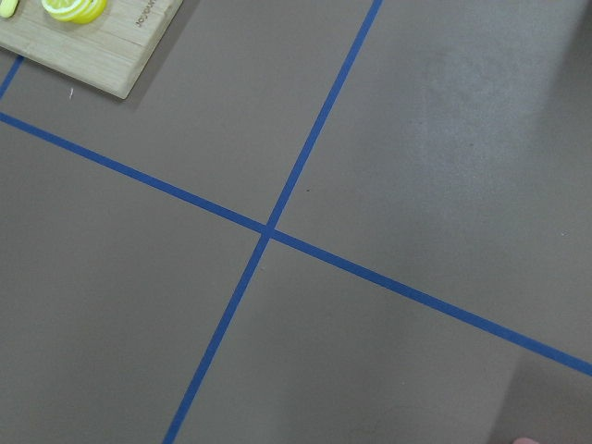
1. How far does the camera sit from the surface at column 135, row 293 in mm? No need to be exact. Reply in plain English.
Looks like 452 mm.
2. What is the distance between the camera and the surface at column 451, row 412 in mm? No need to be exact. Reply in plain English.
I'd estimate 387 mm.
3. What distance separates the surface at column 380, row 394 from the camera in mm? No need to be exact. Reply in plain English.
I'd say 399 mm.
